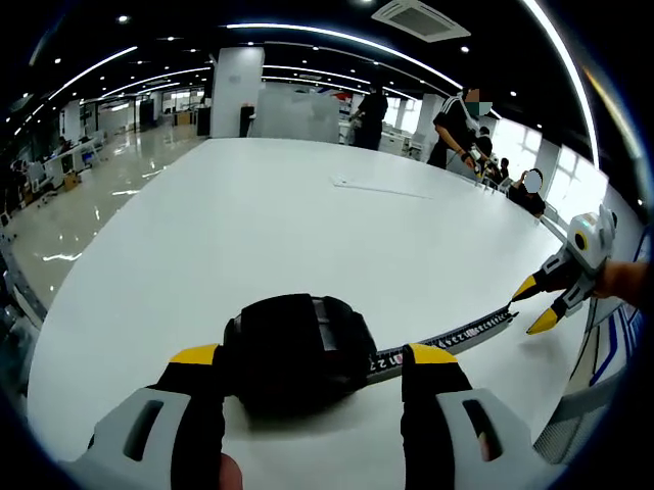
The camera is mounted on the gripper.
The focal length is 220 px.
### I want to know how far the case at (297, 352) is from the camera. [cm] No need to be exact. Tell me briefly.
The case at (297, 352) appears at a camera distance of 8 cm.

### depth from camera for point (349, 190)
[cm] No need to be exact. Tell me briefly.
Along the camera's viewing axis, point (349, 190) is 47 cm out.

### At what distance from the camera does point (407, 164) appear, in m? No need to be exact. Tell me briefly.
In camera coordinates, point (407, 164) has a depth of 0.94 m.

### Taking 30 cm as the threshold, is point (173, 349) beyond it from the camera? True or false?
False.

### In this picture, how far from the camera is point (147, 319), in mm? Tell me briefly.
The camera sees point (147, 319) at a depth of 144 mm.

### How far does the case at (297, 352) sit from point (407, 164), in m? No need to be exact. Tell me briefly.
The estimated distance from the case at (297, 352) to point (407, 164) is 1.05 m.

